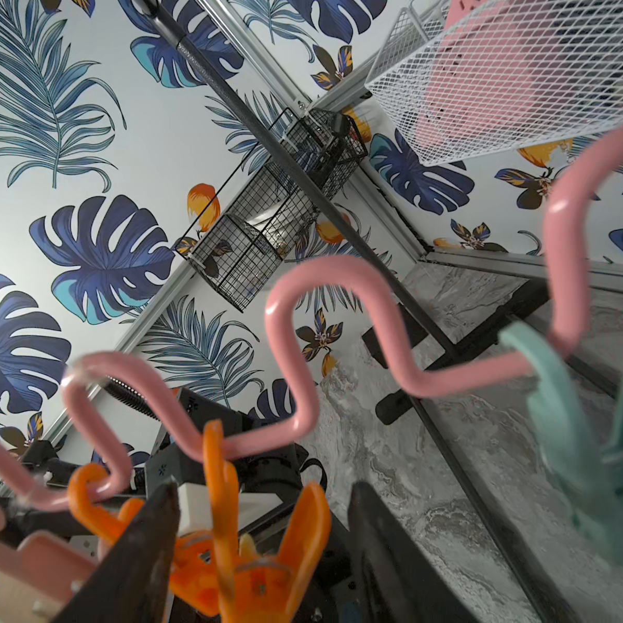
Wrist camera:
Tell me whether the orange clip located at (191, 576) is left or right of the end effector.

left

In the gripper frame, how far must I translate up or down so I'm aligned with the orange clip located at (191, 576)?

3.2 cm down

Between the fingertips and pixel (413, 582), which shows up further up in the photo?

the fingertips

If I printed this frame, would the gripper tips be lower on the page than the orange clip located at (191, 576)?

no

